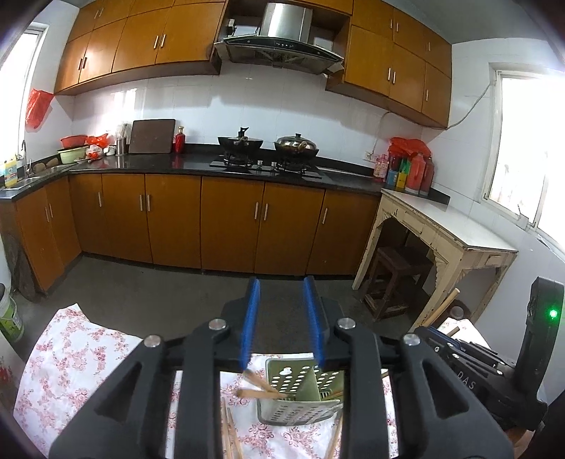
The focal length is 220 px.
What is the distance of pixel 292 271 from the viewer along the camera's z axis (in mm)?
1571

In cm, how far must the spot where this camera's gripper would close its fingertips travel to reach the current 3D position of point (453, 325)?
70.4

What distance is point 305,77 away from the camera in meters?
1.456

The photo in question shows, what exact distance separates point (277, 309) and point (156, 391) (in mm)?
1338

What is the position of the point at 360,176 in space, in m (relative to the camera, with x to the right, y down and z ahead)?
(0.695, -0.474, 1.783)

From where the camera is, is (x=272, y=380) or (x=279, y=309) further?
(x=279, y=309)

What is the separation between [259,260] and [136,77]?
183.1 centimetres

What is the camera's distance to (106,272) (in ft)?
4.009

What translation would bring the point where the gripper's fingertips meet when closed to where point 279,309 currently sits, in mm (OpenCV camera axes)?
(-12, 466, 1179)

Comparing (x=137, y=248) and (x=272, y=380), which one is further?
(x=137, y=248)

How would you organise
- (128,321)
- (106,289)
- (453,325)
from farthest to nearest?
(106,289), (128,321), (453,325)

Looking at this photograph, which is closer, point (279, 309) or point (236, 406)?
point (236, 406)

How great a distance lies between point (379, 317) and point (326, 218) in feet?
2.514

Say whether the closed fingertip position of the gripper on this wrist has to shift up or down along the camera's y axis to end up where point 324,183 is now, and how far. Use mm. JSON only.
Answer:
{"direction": "up", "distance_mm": 323}

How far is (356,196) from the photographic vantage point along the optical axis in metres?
1.351

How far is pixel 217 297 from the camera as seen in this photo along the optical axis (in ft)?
4.325

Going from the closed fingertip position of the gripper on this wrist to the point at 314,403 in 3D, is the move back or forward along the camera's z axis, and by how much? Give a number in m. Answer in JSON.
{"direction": "forward", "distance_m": 0.054}

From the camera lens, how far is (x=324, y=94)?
1.534 metres

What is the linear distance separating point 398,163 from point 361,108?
609 millimetres

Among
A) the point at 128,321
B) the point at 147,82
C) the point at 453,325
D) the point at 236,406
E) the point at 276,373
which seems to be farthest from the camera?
the point at 147,82

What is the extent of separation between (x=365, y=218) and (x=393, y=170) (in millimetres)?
709

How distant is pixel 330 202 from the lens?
1.348 metres

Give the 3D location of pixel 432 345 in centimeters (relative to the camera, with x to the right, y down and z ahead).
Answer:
(14.0, 10.7, 14.5)

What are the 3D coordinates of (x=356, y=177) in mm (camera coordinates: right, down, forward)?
(614, -434, 1675)

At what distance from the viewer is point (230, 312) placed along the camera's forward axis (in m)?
0.091

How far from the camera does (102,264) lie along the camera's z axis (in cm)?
127.9

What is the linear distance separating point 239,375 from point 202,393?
35.1cm
